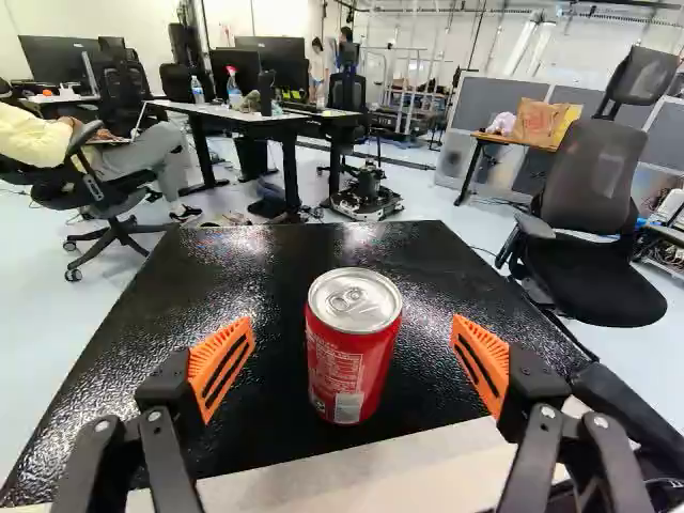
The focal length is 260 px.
Operator: Give the range difference of the point at x=622, y=308 relative to the point at x=561, y=346. Answer in inches.
Robot: 25
Operator: Which is at less depth: the point at x=574, y=144 or the point at x=224, y=260?
Robot: point at x=224, y=260
Operator: Please report the distance between the lens and the point at x=312, y=156. Answer in inches.
Robot: 163
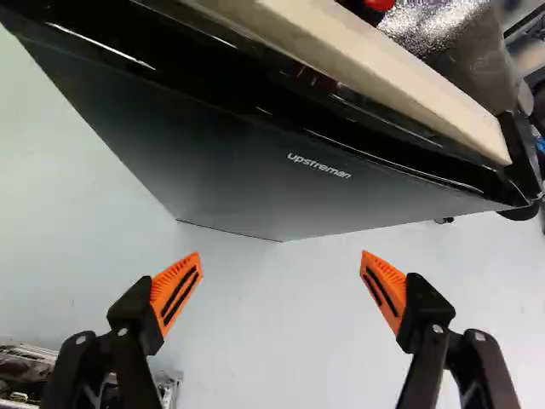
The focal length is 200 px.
Operator: Give the range difference of the point at x=457, y=277 relative to the point at x=52, y=185. Answer in inches.
Robot: 25
Operator: Which is at less depth: the point at x=345, y=78 or the point at x=91, y=208?
Robot: point at x=345, y=78
Operator: Please report the distance between the lens and the point at x=513, y=265. Answer in inches.
Robot: 62
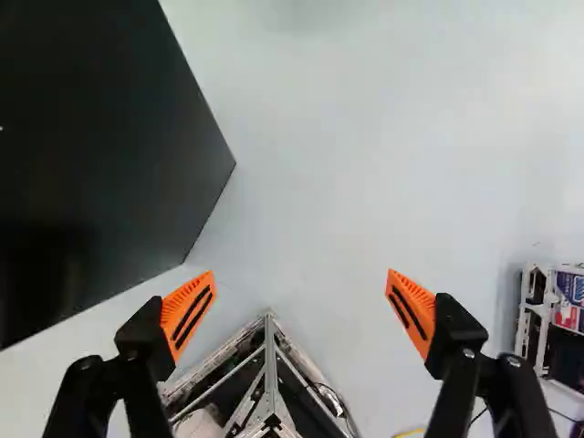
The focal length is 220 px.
Operator: Give the range difference of the point at x=435, y=172 relative to the point at x=268, y=390. Answer in inches.
Robot: 24
Operator: Which is at less depth: the point at x=497, y=26 or the point at x=257, y=176?
Robot: point at x=257, y=176
Operator: Please report the distance between the lens and the point at x=399, y=64. Answer in inches.
Robot: 40
